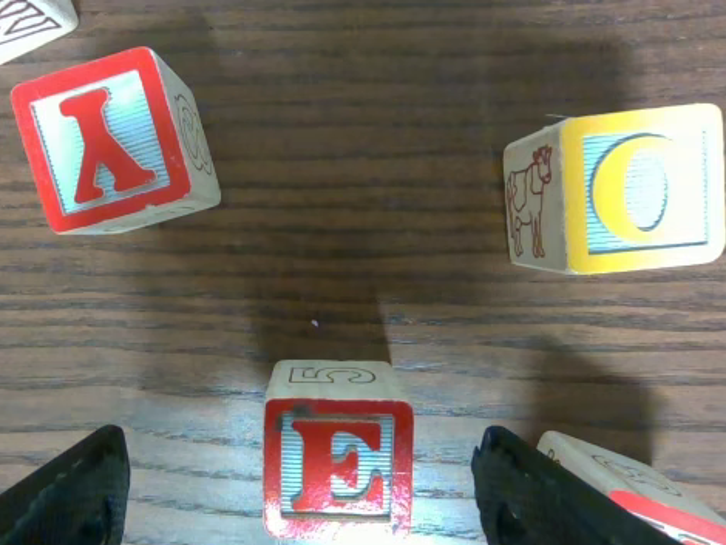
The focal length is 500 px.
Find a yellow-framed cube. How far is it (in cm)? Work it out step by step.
Location: (634, 189)
Edge pixels: (609, 113), (623, 271)
Size in pixels = √((623 − 609)² + (271 − 113)²) = 159 px
Real size ≈ 3.0 cm
Distance from the camera = focal length × real size / size in pixels = 500 × 3.0 / 159 = 9.4 cm
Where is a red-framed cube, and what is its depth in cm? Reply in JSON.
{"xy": [108, 139], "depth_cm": 9.6}
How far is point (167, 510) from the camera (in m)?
0.14
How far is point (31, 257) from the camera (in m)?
0.13
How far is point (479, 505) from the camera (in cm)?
9.1
